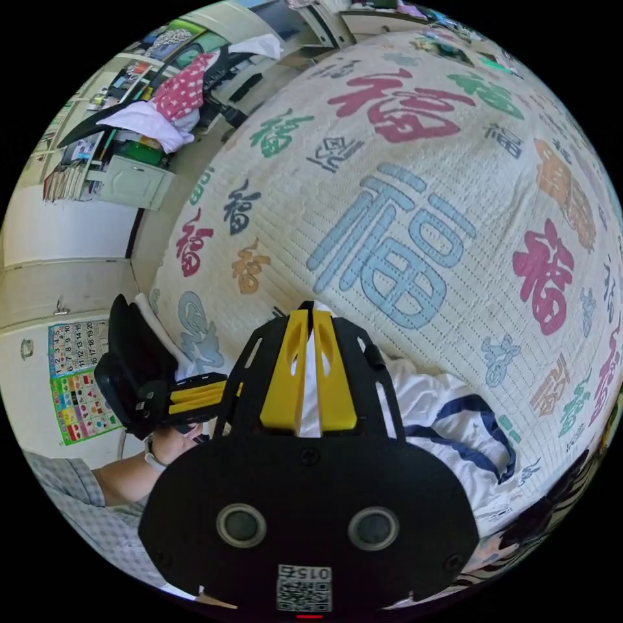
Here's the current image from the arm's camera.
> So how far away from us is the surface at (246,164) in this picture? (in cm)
Roughly 20.4 cm from the viewpoint.
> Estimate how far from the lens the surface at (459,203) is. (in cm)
Depth: 11.5 cm.
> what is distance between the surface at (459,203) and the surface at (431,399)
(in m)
Roughly 0.188 m in a straight line.
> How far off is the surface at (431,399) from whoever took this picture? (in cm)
14.3 cm, roughly.
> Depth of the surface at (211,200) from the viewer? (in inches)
About 9.2 in.
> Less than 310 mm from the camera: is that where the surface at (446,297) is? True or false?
True.
